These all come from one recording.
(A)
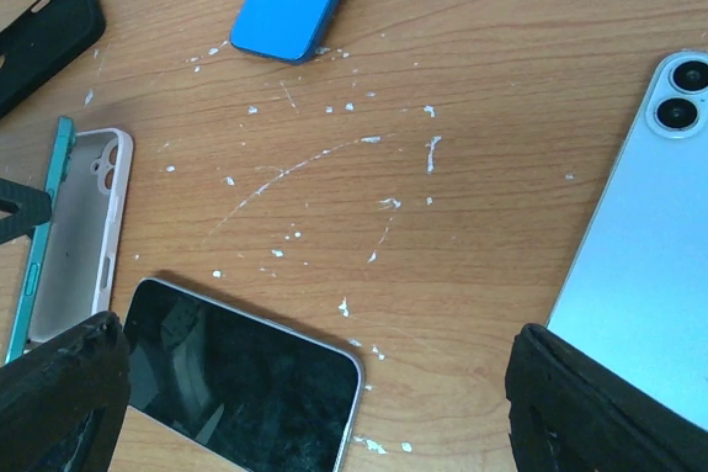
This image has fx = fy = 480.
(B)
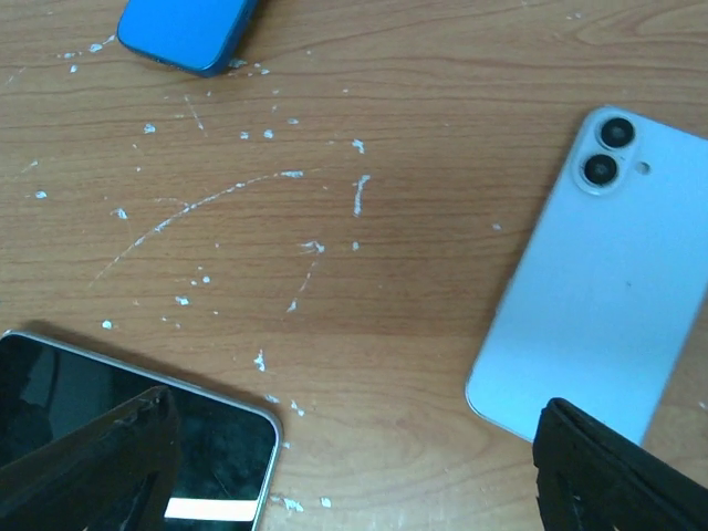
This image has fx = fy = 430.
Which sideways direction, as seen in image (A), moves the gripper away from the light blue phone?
Right.
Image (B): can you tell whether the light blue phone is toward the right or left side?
Right.
